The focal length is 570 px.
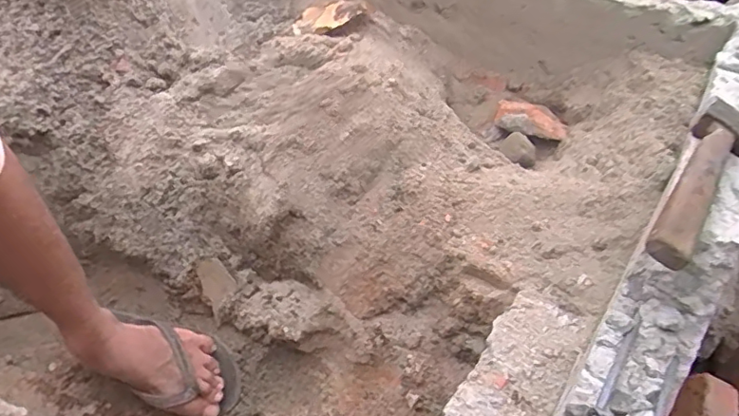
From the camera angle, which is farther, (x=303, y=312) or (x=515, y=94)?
(x=515, y=94)

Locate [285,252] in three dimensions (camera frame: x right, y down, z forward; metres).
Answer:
(-0.117, 0.061, 0.797)

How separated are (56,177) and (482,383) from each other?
631mm

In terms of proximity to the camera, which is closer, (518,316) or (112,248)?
(518,316)

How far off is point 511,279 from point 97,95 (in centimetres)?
64.0

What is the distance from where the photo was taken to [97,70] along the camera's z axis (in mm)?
846

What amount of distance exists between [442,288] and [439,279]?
0.47 inches

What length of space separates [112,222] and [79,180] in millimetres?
73

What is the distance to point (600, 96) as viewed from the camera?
91.0 centimetres

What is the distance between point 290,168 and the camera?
770mm

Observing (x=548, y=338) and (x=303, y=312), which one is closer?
(x=548, y=338)

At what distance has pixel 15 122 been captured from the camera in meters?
0.786

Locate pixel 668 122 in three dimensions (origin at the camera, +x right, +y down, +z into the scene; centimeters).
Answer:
(36.6, -10.4, 70.3)

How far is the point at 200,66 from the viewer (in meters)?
0.884

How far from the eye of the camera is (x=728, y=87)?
0.707 metres

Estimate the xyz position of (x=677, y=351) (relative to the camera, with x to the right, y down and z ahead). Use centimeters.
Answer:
(26.8, 12.5, 49.9)

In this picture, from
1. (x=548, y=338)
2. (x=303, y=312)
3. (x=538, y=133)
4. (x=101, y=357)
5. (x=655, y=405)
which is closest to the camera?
(x=655, y=405)

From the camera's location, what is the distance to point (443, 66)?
1.036m

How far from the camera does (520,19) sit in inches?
37.40

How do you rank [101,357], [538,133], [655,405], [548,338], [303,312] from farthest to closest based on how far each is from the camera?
[538,133] > [303,312] > [101,357] > [548,338] > [655,405]

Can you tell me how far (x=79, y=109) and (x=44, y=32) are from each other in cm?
12.5

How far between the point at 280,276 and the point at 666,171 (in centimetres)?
51.5

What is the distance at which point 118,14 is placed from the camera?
878 millimetres
